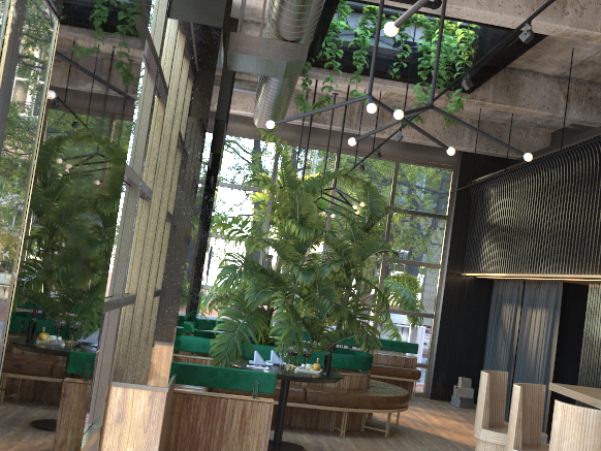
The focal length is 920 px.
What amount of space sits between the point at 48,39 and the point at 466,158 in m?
13.7

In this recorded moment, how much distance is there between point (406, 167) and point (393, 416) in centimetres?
453

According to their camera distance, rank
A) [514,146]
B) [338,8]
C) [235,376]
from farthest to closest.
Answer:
[514,146] > [338,8] > [235,376]

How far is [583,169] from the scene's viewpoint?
9.87 meters

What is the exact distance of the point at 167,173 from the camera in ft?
20.9

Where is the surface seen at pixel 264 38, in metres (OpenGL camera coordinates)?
(-0.28, 1.50, -7.43)

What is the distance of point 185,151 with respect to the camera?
6.40m

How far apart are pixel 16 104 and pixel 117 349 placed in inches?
199

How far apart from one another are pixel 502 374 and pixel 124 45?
5446 mm

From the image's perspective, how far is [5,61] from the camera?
1.43 meters

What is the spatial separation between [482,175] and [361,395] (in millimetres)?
5973

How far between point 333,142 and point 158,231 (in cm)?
859

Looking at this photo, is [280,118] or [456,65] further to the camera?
[280,118]

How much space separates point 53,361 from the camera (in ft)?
5.98

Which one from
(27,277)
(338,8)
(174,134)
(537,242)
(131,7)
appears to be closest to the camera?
(27,277)

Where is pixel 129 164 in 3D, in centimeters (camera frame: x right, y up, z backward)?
(-110, 40, -611)

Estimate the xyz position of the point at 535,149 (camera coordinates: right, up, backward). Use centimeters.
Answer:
(370, 121, -1416)

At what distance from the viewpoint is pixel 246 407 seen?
7338 mm

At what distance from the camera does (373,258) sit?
14771mm

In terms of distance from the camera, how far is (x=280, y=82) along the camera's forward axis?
906cm

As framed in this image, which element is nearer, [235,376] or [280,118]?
[235,376]

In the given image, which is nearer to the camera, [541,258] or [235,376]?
[235,376]

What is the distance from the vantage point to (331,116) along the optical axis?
13738 mm
